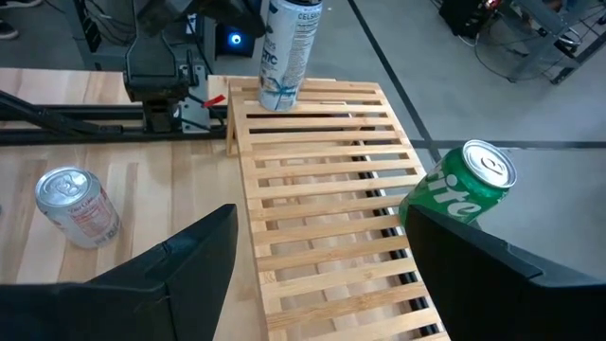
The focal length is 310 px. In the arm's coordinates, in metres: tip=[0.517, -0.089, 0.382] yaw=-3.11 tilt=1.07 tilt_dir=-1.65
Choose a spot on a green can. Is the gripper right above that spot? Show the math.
Green can: at (470, 180)
Spot straight below the gripper: below the picture
Error right in the picture: about 0.164 m
Error up in the picture: about 0.114 m
Picture right, in the arm's axes = (cos(yaw), sin(yaw)) = (cos(-3.11), sin(-3.11)) = (-1.000, -0.032)
Picture up, in the arm's axes = (-sin(yaw), cos(yaw)) = (0.032, -1.000)
Move = error right * picture right + error up * picture up = 0.164 * (-1.000, -0.032) + 0.114 * (0.032, -1.000) = (-0.160, -0.119) m
New position = tip + move = (0.517, -0.089) + (-0.160, -0.119) = (0.357, -0.208) m
Length of the move = sqrt((-0.160)^2 + (-0.119)^2) = 0.199 m
Lined up (within 0.02 m)? 0.199 >= 0.02, so no
